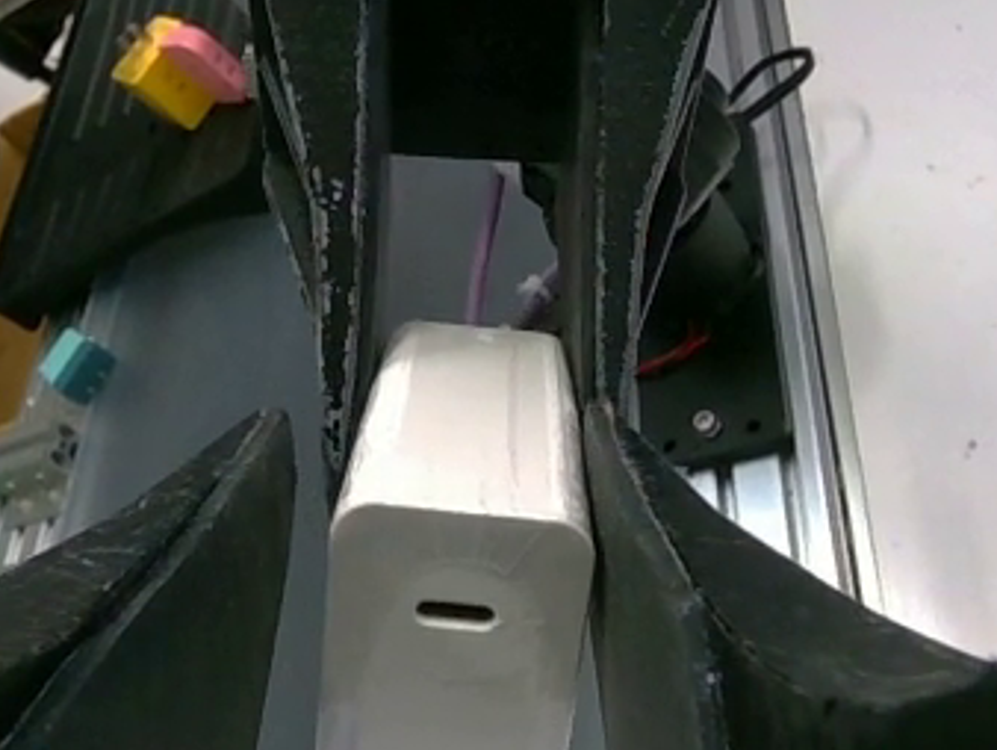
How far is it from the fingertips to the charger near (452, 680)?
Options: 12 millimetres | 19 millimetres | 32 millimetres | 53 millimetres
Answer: 32 millimetres
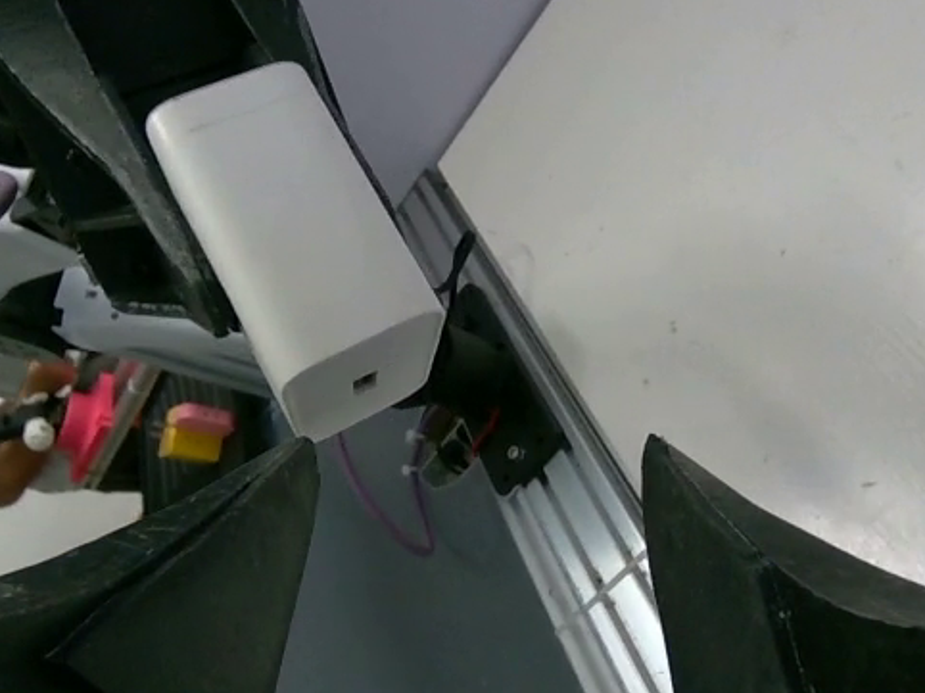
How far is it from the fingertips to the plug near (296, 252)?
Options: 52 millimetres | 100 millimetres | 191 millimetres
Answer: 52 millimetres
